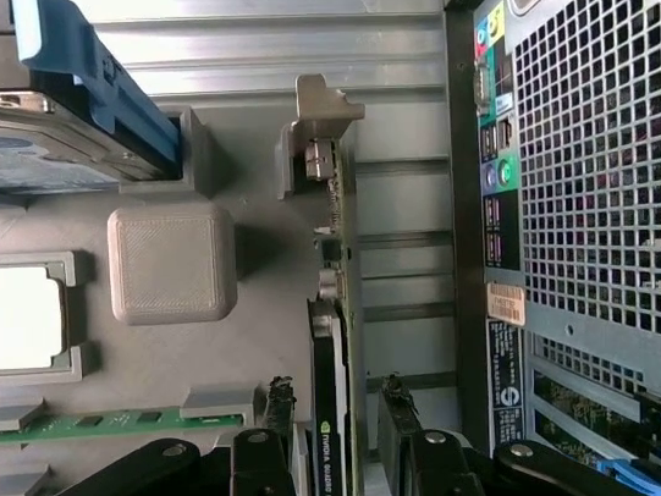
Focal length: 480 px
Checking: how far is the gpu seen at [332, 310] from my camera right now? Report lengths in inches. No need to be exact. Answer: 7 inches.
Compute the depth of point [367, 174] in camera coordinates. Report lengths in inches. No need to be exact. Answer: 10 inches.
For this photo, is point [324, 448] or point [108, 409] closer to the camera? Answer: Point [324, 448].
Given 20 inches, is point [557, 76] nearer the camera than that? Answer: Yes.
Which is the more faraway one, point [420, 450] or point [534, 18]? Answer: Point [534, 18].
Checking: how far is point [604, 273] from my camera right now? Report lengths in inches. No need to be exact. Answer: 6 inches.
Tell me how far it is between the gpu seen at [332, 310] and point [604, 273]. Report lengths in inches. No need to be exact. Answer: 4 inches.
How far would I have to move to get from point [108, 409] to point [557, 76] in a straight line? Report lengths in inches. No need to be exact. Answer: 10 inches.
